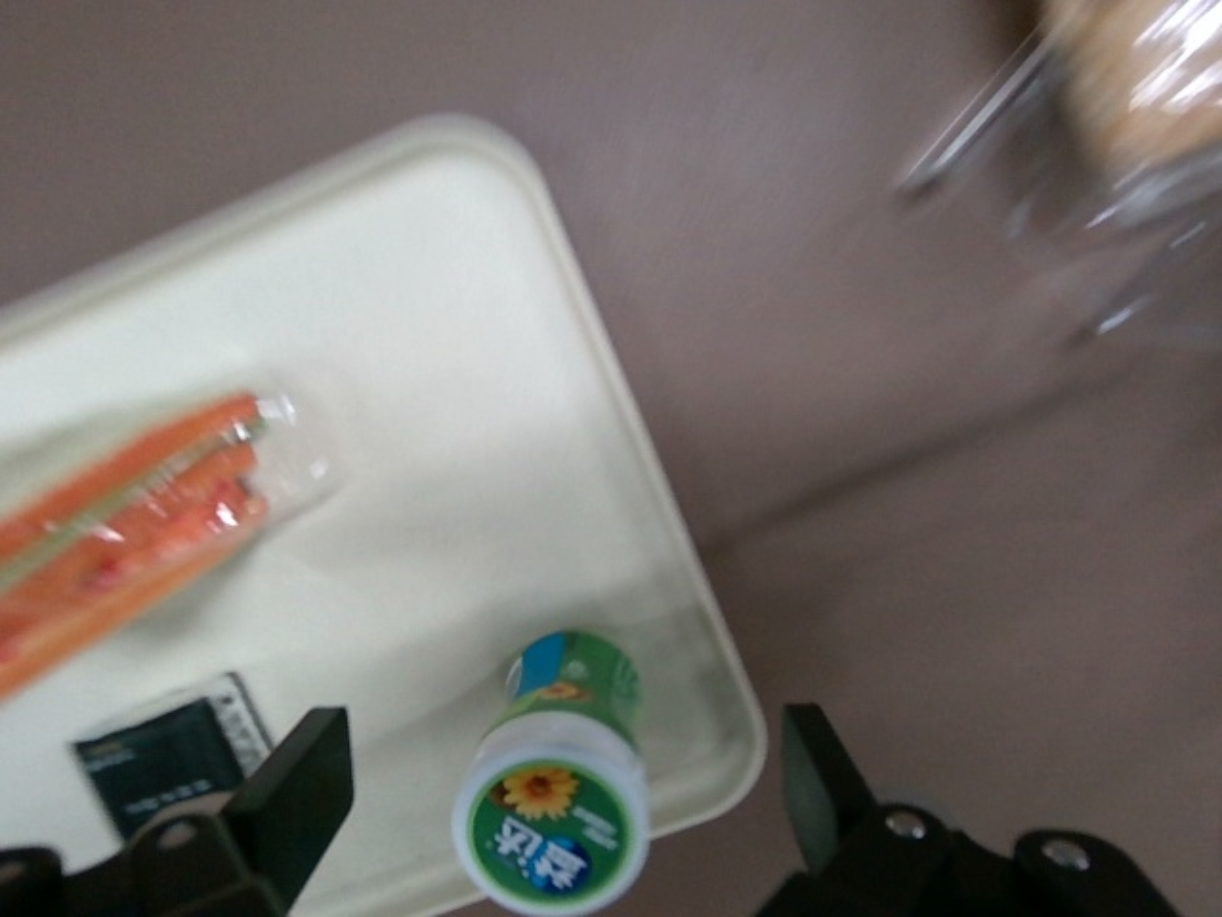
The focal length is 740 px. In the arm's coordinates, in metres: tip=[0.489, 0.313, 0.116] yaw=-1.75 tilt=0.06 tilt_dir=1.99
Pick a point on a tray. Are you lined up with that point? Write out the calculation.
Tray: pixel (401, 281)
Where the gripper would land: (609, 552)
Offset right in the picture ≈ -0.070 m
Offset up in the picture ≈ 0.099 m
Picture right, in the arm's axes = (cos(yaw), sin(yaw)) = (cos(-1.75), sin(-1.75)) = (-0.178, -0.984)
Picture up, in the arm's axes = (-sin(yaw), cos(yaw)) = (0.984, -0.178)
Move = offset right × picture right + offset up × picture up = -0.070 × (-0.178, -0.984) + 0.099 × (0.984, -0.178) = (0.110, 0.051) m
Goal = tip + move = (0.489, 0.313) + (0.110, 0.051) = (0.599, 0.364) m
Distance to move = √(0.110² + 0.051²) = 0.121 m
Lined up (within 0.02 m)? 0.121 ≥ 0.02, so no
